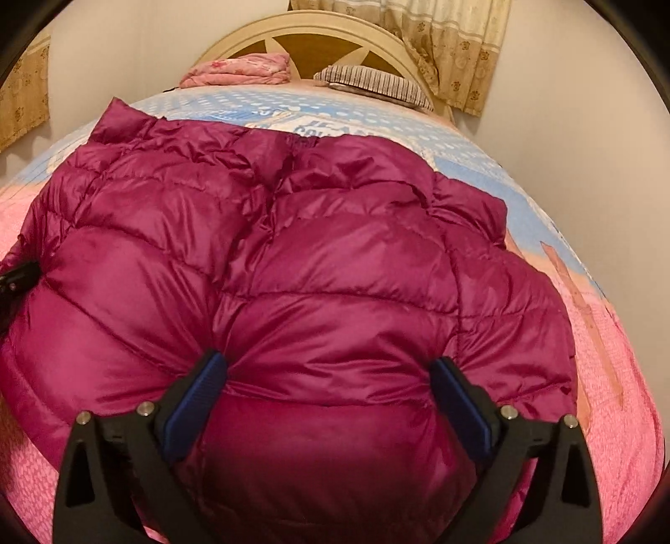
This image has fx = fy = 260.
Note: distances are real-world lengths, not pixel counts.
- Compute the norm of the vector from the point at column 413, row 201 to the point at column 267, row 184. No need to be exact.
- Best guess: 10 cm.
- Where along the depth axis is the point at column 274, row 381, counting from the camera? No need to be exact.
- About 10 cm.
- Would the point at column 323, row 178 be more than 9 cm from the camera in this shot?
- yes
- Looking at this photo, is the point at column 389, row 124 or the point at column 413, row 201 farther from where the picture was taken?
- Probably the point at column 389, row 124.
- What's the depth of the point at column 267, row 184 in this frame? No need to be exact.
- Depth: 17 cm.
